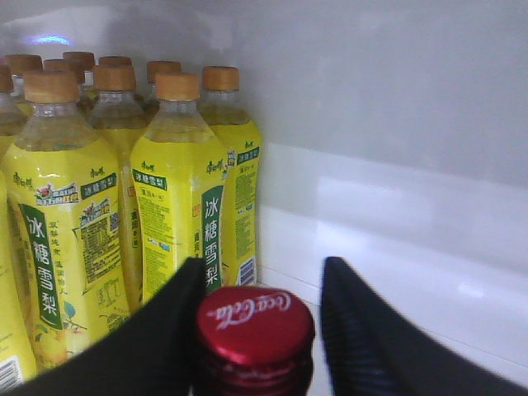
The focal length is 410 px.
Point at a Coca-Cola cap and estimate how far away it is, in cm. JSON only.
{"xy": [250, 325], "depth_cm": 9.5}
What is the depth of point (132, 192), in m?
0.318
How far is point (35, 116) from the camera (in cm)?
25.9
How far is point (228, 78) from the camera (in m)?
0.338
